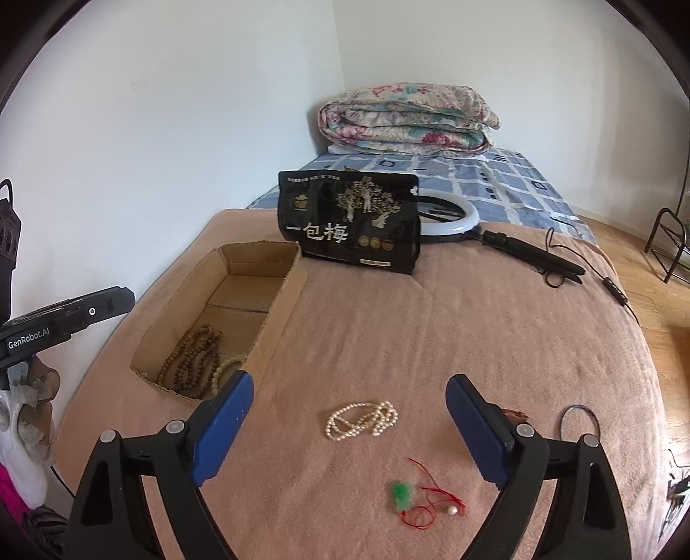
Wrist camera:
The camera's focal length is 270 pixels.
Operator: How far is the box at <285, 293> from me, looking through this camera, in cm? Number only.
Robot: 32.0
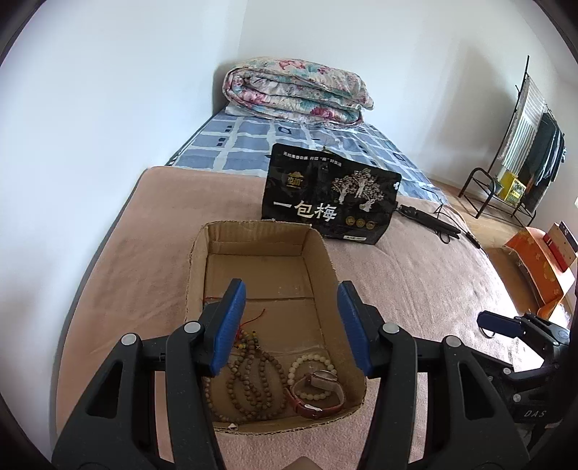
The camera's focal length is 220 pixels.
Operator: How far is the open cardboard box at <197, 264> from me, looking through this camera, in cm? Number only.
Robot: 26.4
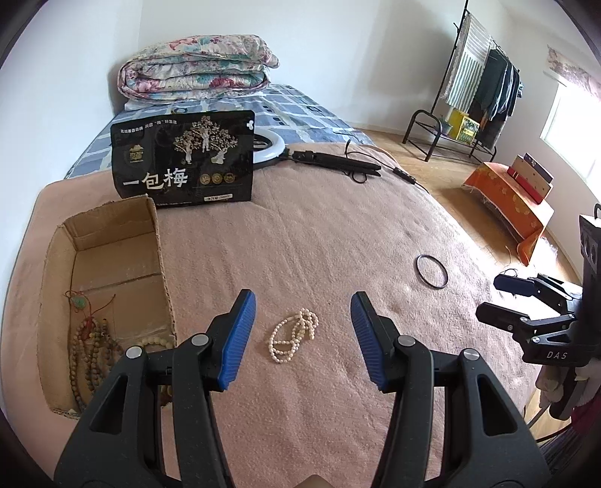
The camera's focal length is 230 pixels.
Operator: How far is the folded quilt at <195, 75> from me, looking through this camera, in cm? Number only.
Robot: 75.4
